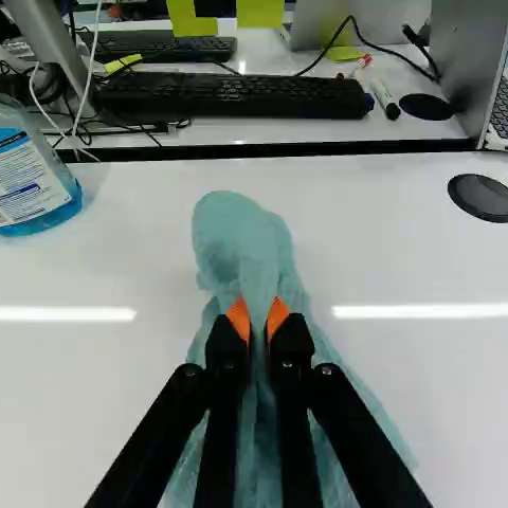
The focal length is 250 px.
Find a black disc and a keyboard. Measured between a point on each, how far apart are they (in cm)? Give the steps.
Black disc: at (477, 195), depth ≈ 32.5 cm
Keyboard: at (158, 47), depth ≈ 53.7 cm
Gap in the image plane ≈ 62.7 cm
Depth gap = 53.7 − 32.5 = 21.2 cm
Distance = √(gap in the image plane² + depth gap²) = √(62.7² + 21.2²) = 66.2 cm
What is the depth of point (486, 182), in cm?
33.8
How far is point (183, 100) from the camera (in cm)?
39.7
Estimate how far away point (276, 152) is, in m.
0.380
